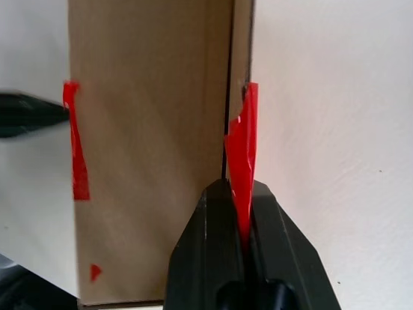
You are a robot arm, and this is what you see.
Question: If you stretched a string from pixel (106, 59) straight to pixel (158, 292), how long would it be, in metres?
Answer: 0.088

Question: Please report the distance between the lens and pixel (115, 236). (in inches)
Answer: 4.3

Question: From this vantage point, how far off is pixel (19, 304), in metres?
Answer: 0.373

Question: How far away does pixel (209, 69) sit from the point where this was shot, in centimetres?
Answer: 10.9

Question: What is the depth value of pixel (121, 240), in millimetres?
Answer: 108

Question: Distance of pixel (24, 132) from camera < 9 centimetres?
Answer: No.

